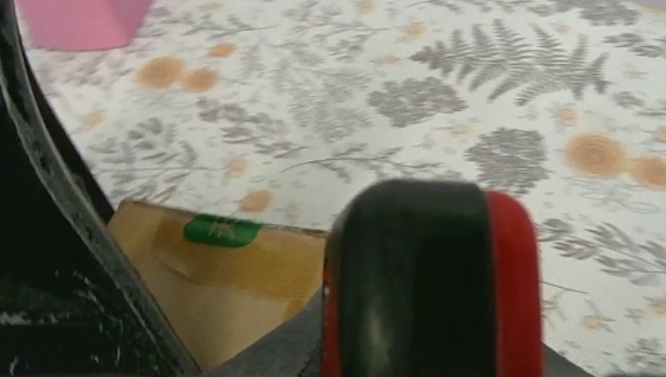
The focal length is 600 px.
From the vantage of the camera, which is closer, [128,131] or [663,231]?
[663,231]

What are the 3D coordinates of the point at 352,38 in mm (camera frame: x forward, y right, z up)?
(521, 18, 129)

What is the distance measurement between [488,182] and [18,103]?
0.335 meters

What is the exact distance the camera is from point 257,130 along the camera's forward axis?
0.470 m

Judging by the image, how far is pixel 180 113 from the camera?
0.495 m

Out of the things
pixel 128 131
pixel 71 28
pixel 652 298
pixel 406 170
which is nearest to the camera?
pixel 652 298

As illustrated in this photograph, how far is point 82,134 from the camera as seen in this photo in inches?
19.59

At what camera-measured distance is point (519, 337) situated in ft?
0.197

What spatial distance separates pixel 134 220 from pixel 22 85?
0.092 meters

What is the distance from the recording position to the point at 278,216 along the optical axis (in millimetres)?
416

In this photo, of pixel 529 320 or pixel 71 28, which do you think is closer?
pixel 529 320

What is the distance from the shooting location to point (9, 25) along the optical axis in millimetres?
105

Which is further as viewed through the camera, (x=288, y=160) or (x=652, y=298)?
(x=288, y=160)

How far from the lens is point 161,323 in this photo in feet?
0.475

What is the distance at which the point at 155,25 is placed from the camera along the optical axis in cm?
57.3

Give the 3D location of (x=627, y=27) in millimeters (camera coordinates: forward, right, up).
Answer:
(477, 246, 135)

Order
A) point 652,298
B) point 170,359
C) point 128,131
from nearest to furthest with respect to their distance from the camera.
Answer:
point 170,359 < point 652,298 < point 128,131

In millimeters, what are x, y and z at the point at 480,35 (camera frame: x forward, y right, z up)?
(498, 125, 129)

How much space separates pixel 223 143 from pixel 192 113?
0.154ft

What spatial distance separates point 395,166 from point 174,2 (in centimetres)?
30.0

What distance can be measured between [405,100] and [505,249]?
411 millimetres

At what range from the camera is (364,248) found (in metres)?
0.062
